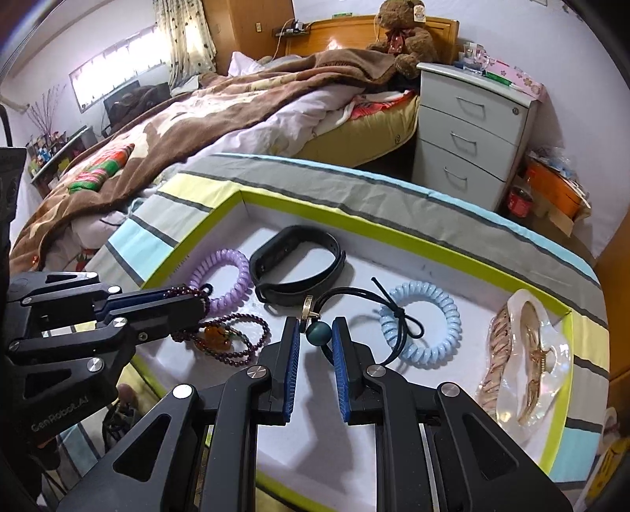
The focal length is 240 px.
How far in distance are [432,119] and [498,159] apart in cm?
27.3

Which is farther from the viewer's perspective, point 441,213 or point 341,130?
point 341,130

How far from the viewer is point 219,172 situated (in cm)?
28.6

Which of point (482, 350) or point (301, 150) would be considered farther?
point (301, 150)

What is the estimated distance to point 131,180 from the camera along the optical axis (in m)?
0.440

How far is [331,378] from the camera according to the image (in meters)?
0.125

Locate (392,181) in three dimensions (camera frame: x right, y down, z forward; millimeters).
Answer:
(80, -85, 227)

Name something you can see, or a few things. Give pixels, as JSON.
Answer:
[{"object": "purple coil tie", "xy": [221, 276]}, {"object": "blue coil tie", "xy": [425, 323]}, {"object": "black cord hair tie", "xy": [398, 315]}, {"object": "dark bead bracelet", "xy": [232, 335]}]

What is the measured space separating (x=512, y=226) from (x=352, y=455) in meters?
0.238

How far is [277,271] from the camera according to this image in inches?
6.80

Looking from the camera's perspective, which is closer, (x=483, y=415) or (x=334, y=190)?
(x=483, y=415)

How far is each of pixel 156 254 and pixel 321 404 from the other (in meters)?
0.203

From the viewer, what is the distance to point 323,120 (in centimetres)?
61.6

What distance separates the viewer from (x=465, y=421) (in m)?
0.052

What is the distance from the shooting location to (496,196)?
64.3cm

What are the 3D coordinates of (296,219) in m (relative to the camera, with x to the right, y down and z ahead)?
(-0.013, -0.034, 0.181)

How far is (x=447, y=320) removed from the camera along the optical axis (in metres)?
0.134

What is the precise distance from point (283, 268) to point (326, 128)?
0.596 meters
